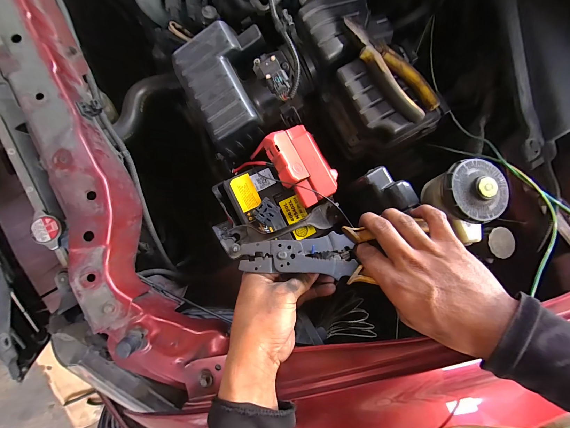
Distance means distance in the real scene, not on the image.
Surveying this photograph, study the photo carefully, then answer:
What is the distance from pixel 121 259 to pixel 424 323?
0.359m

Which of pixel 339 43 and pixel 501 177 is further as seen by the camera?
pixel 339 43

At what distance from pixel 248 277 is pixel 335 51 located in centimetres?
30.2

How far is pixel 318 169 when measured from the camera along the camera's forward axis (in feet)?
1.185

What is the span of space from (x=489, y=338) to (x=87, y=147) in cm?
46.9

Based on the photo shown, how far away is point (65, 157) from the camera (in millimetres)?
313

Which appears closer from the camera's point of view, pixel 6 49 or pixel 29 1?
pixel 6 49

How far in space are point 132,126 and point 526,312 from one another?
575 mm

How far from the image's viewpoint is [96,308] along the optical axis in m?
0.304

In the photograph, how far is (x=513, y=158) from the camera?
354mm

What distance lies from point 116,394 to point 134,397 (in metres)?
0.023

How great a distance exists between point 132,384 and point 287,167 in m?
0.340

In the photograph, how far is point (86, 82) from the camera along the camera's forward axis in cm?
39.0

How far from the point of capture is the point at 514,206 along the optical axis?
0.352 meters

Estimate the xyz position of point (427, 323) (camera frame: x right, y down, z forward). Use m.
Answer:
(0.124, 0.095, 0.223)

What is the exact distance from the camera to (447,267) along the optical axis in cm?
22.7

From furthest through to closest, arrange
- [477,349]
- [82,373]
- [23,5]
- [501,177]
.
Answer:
[23,5] → [82,373] → [501,177] → [477,349]

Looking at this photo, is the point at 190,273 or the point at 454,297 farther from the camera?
the point at 190,273

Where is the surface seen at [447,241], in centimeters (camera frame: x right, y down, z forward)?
(15.6, 2.6, 24.5)

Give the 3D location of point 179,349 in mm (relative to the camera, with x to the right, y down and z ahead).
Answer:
(-124, 159, 302)

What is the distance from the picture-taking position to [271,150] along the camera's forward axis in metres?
0.352

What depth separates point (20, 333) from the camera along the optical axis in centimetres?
55.1

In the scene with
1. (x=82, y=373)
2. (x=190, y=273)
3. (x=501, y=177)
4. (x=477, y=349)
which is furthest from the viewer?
(x=190, y=273)
